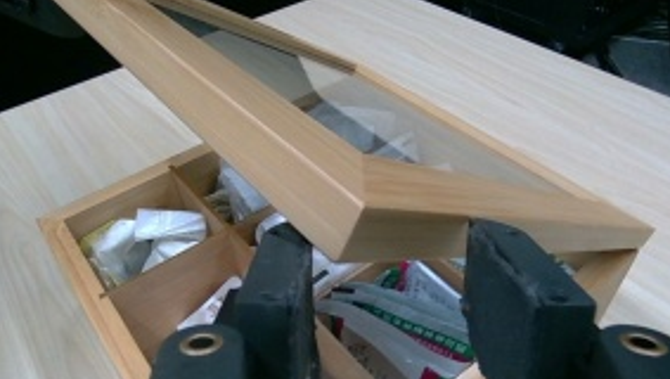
Of the pair the point at (552, 275) and the point at (595, 136), the one farther out is the point at (595, 136).
The distance from the camera to the point at (119, 100) comes out to 52.5 cm.
Depth-wise, of the point at (124, 273) and the point at (462, 91), the nearer is the point at (124, 273).
Looking through the camera, the point at (5, 84) is about 97.0 cm away.
